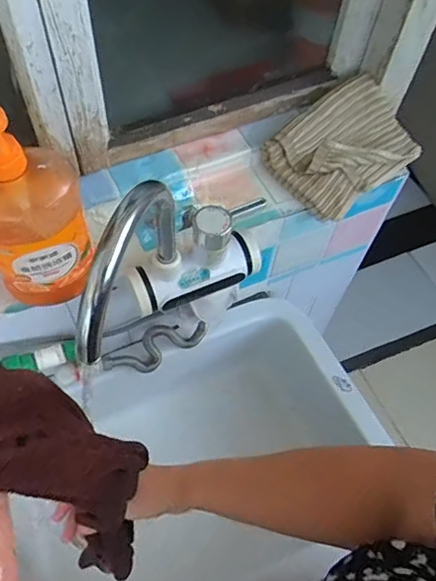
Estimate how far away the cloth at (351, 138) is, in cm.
67.9
